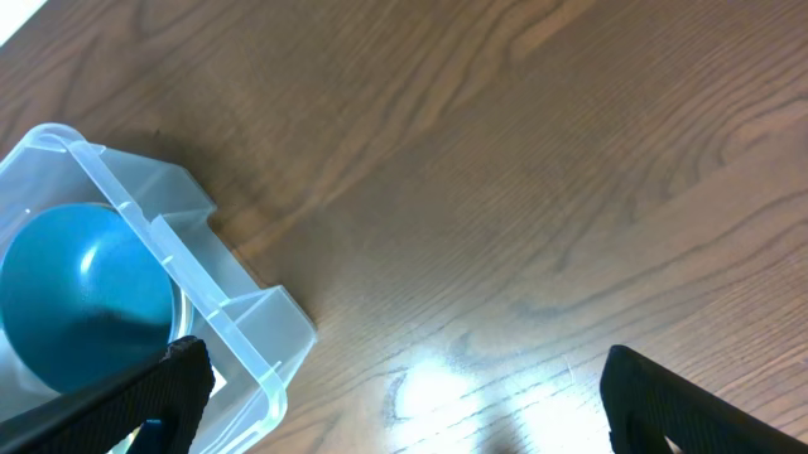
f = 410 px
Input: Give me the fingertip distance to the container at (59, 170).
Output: The fingertips are 36.9 cm from the container at (59, 170).
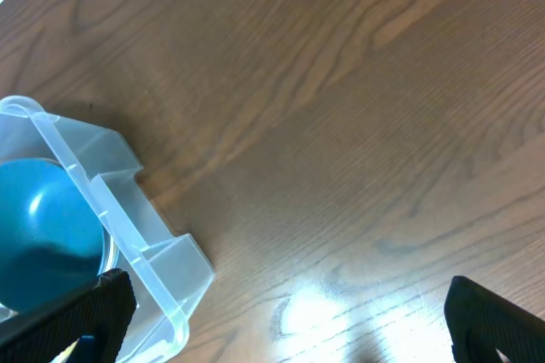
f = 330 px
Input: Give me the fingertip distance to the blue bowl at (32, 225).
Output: The fingertips are 44.2 cm from the blue bowl at (32, 225).
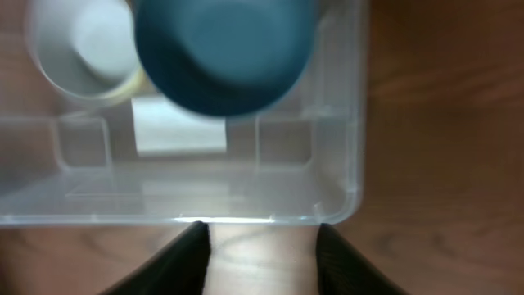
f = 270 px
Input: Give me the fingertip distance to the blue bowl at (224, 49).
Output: The fingertips are 25.6 cm from the blue bowl at (224, 49).
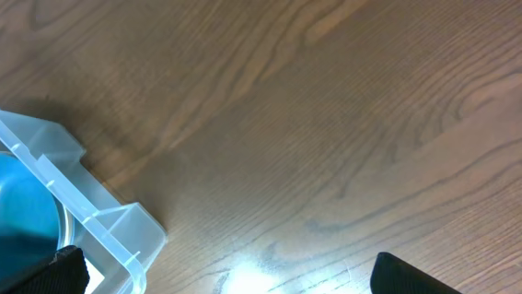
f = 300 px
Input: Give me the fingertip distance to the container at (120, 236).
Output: The fingertips are 25.5 cm from the container at (120, 236).
